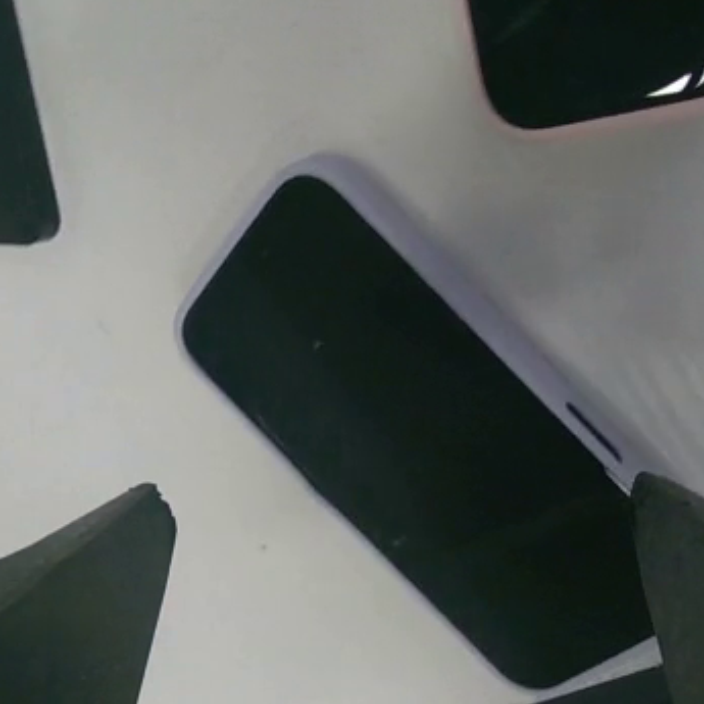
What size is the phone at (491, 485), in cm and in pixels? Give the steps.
Real span ~ 14.7 cm
Edges: (239, 227), (641, 639)
Apparent span = sqrt((641 - 239)**2 + (639 - 227)**2) = 576 px
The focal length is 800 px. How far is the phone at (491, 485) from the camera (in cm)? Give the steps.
Depth = focal length * real span / apparent span = 800 * 14.7 / 576 = 20.4 cm
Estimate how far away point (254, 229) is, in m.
0.199
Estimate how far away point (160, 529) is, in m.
0.140
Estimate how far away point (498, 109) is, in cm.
16.4
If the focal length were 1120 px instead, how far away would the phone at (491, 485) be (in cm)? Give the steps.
Depth = focal length * real span / apparent span = 1120 * 14.7 / 576 = 28.6 cm
